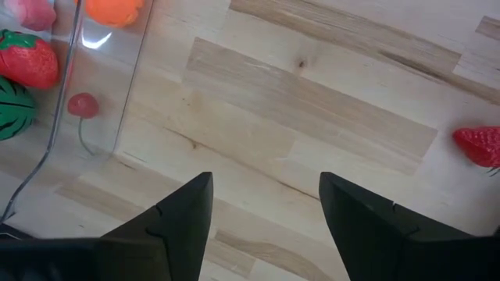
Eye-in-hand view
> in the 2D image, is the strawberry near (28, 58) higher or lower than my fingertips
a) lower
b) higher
b)
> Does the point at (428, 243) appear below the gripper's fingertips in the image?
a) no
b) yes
b)
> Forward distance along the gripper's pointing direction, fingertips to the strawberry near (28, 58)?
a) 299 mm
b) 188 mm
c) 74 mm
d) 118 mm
d)
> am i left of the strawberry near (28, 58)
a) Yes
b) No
b)
